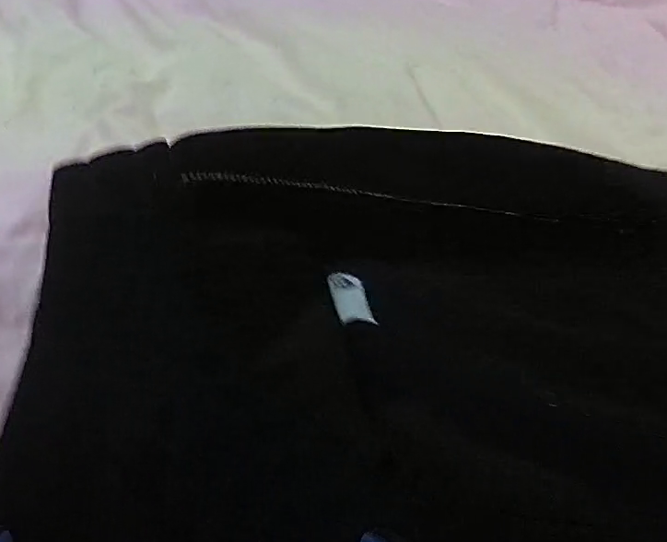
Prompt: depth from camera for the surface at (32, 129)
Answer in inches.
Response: about 15.5 inches

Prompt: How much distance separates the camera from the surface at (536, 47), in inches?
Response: about 24.8 inches

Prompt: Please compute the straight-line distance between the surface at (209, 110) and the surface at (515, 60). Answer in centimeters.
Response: about 30.8 centimeters

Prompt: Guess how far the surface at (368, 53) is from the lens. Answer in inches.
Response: about 20.9 inches

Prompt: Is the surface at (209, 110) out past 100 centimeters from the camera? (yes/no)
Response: no

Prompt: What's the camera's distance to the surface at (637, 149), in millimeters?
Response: about 537 millimeters

